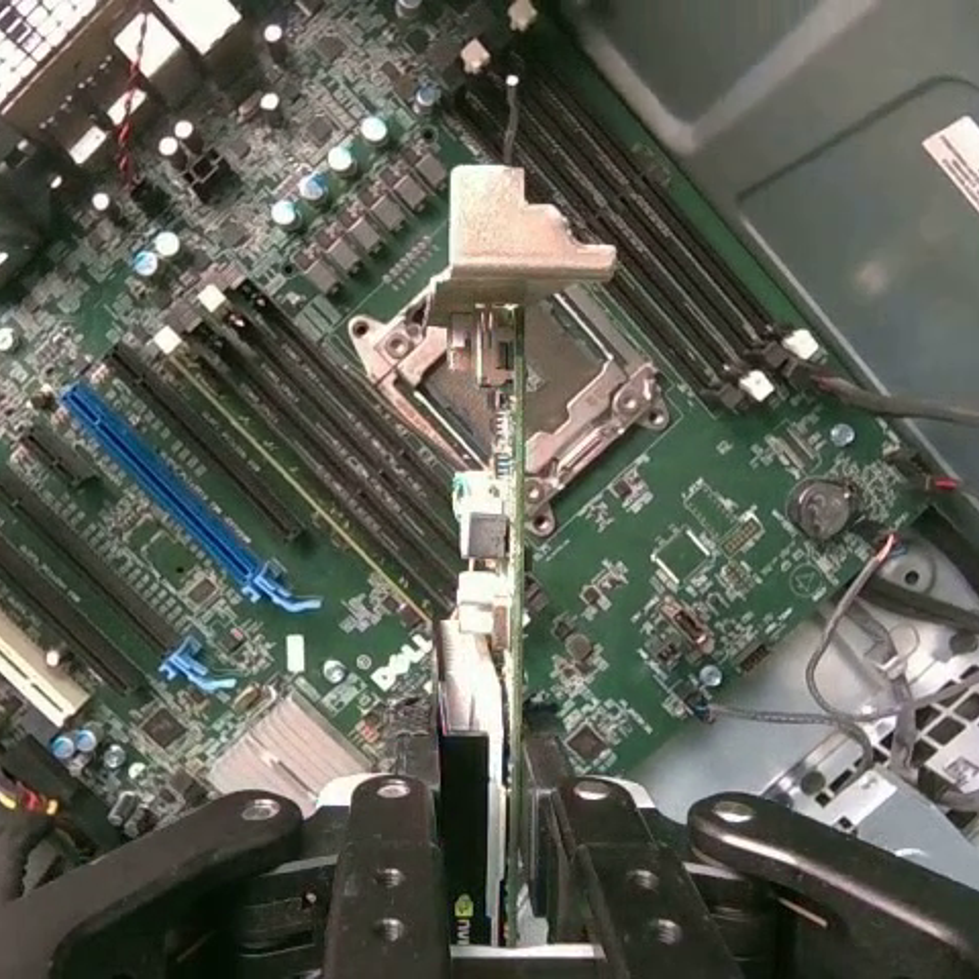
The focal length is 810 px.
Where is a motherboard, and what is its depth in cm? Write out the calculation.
Location: (151, 525)
Endpoints: (90, 191), (631, 769)
Apparent span = √((631 - 90)² + (769 - 191)²) = 792 px
Real span ≈ 28.1 cm
Depth = focal length × real span / apparent span = 810 × 28.1 / 792 = 28.7 cm
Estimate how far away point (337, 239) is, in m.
0.277
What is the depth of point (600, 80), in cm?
27.6
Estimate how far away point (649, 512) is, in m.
0.294
